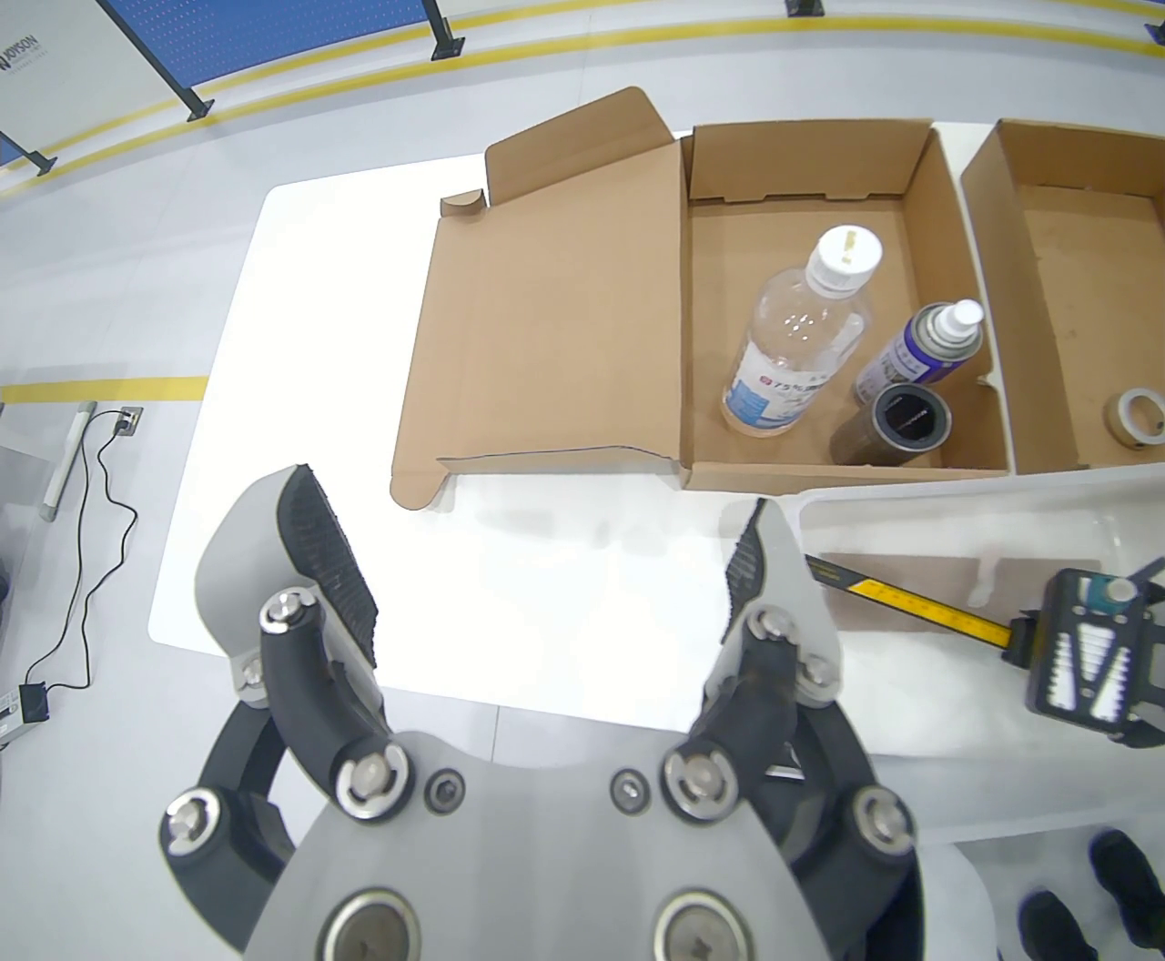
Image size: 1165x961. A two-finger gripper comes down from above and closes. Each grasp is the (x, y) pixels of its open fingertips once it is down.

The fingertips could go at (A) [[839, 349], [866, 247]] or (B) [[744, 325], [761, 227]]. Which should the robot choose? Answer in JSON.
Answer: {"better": "A", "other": "misses"}

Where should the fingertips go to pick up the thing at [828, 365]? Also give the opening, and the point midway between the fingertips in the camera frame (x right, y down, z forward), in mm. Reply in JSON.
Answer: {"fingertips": [[755, 266], [892, 327]], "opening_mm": 78, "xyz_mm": [147, -104, 231]}

